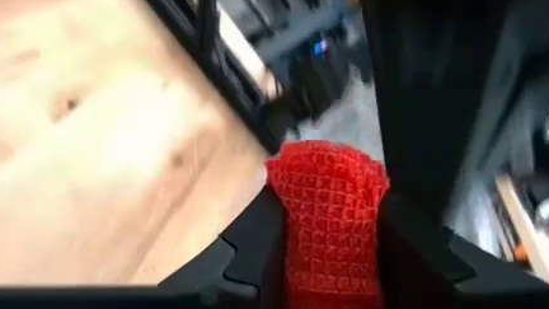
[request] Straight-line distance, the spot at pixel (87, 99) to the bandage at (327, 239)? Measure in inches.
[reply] About 13.3 in
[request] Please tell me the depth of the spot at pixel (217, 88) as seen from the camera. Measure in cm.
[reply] About 56.1 cm
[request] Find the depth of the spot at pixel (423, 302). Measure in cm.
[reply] About 6.6 cm
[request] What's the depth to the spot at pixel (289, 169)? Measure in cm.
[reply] About 9.2 cm
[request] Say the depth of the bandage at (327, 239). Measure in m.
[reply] About 0.087 m
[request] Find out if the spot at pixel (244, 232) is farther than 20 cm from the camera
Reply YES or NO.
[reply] NO
